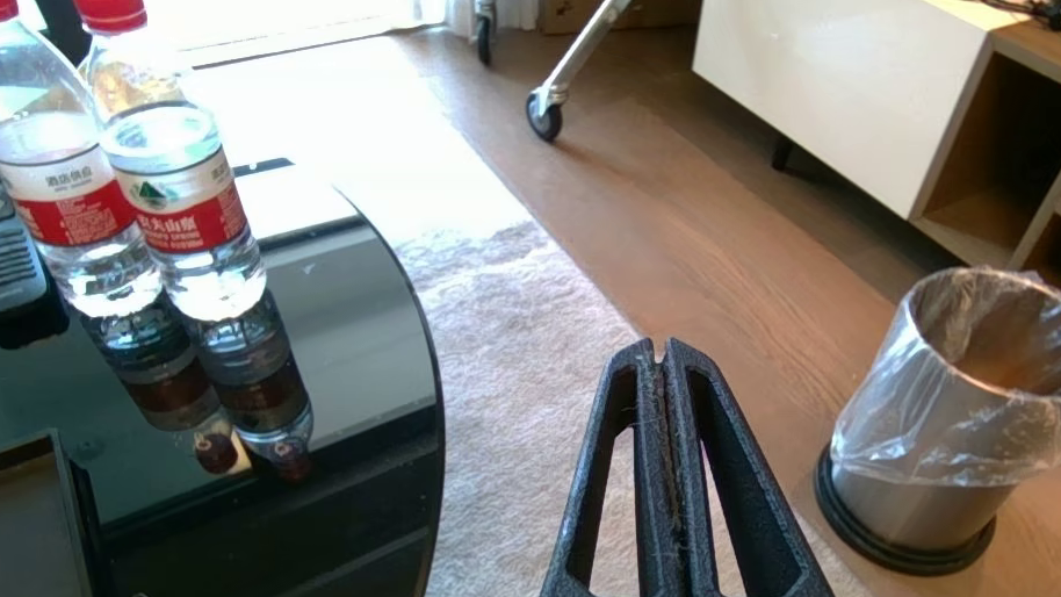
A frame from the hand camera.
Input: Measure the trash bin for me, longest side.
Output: 362 mm.
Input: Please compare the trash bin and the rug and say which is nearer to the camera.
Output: The trash bin.
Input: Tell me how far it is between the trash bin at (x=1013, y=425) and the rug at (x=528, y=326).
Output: 694 mm.
